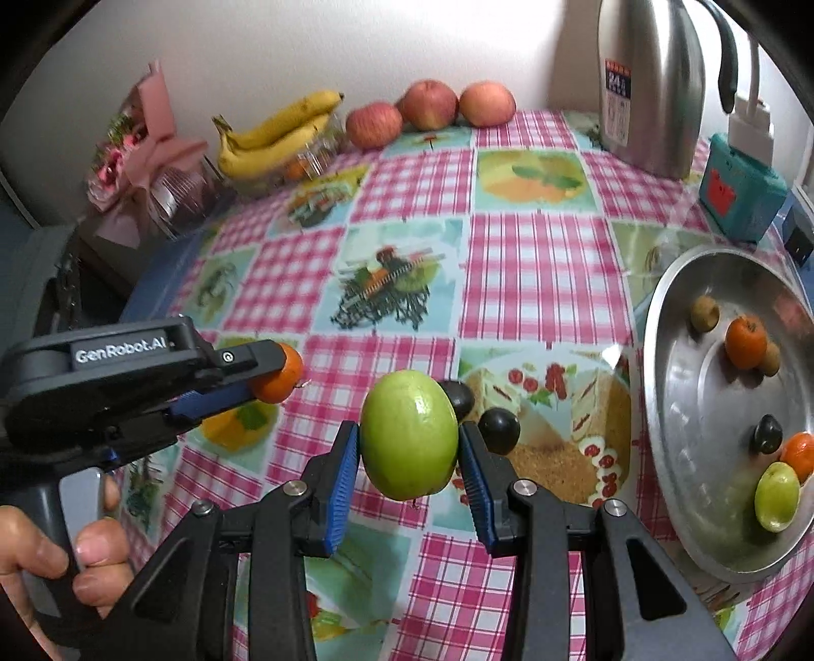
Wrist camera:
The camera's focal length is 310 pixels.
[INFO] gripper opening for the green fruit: 1.4 inches.
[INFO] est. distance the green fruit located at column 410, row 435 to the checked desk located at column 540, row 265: 6.6 inches.
